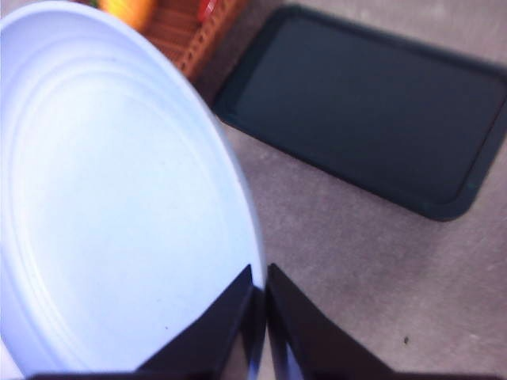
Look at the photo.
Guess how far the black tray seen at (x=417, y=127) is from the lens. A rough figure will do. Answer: ~13 inches
